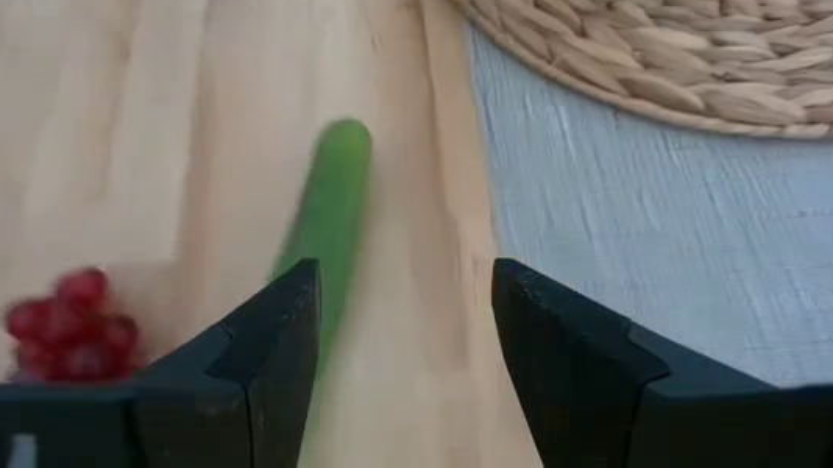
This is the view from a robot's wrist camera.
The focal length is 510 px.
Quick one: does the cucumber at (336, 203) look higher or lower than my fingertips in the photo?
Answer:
higher
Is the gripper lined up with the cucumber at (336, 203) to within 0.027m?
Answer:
no
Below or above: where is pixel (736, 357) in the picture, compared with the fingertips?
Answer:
below
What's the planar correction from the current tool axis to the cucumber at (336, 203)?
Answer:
2.4cm to the left; 2.9cm down
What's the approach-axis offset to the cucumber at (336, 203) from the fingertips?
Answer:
11.4cm
